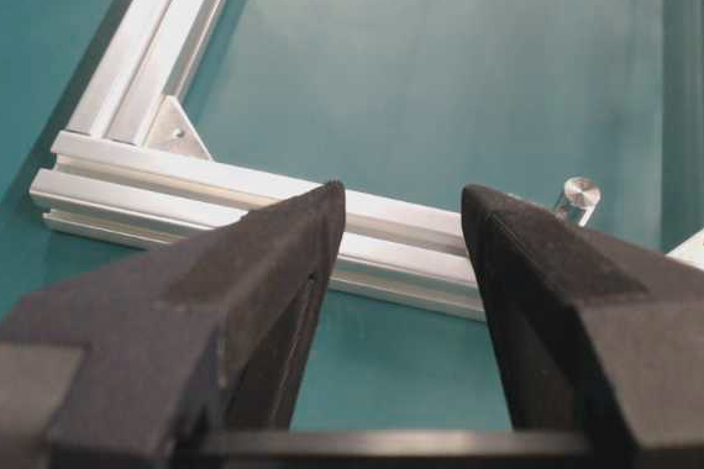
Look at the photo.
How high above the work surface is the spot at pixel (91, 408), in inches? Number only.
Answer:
9.4
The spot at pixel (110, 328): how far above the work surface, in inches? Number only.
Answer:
9.2
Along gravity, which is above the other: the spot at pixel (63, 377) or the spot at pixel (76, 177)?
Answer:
spot at pixel (63, 377)
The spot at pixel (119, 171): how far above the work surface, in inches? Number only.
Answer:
0.9
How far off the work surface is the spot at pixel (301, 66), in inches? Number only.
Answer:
0.0
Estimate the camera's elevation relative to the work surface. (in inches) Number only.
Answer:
11.7
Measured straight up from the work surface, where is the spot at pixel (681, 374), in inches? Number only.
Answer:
9.4
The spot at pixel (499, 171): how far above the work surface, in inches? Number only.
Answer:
0.0
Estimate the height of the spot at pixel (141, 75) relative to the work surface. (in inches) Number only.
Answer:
0.9
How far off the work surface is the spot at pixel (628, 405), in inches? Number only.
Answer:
9.5
